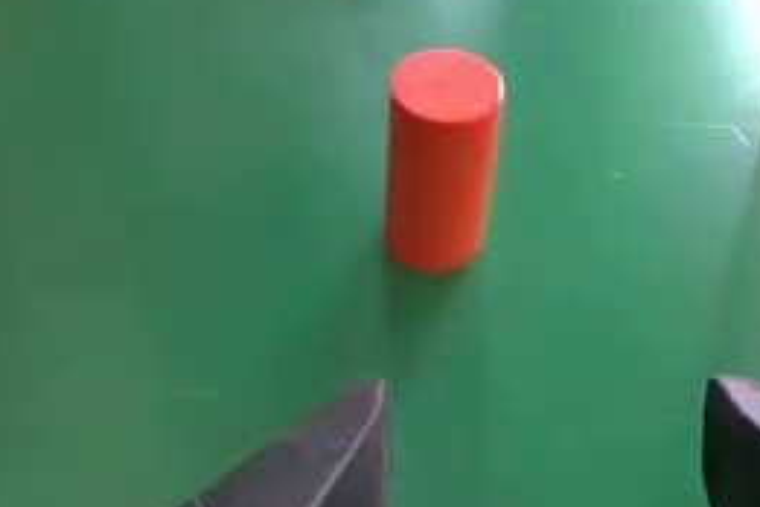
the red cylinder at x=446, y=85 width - 2.8 cm.
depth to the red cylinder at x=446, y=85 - 24.0 cm.
